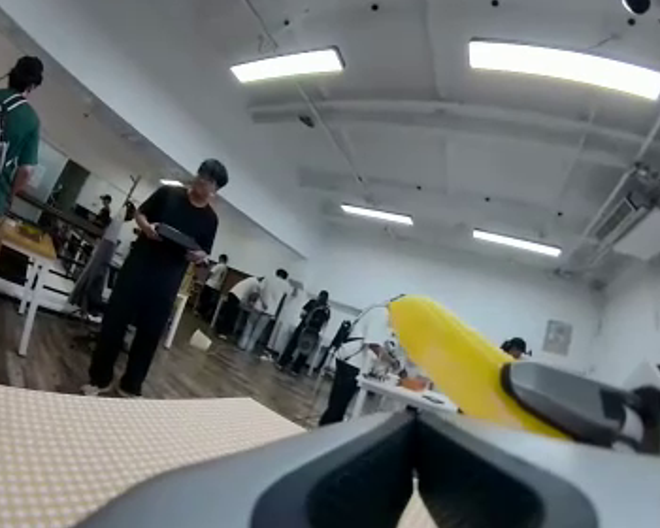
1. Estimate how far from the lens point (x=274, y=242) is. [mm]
The depth is 6068 mm.
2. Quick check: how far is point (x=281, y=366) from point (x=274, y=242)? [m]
The distance is about 2.597 m.
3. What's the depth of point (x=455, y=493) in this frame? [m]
The depth is 0.077 m.
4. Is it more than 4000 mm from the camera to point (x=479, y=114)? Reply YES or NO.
NO
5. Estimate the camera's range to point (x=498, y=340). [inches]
Somewhere near 155.9 in.
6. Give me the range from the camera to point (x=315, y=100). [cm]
340.0 cm from the camera.
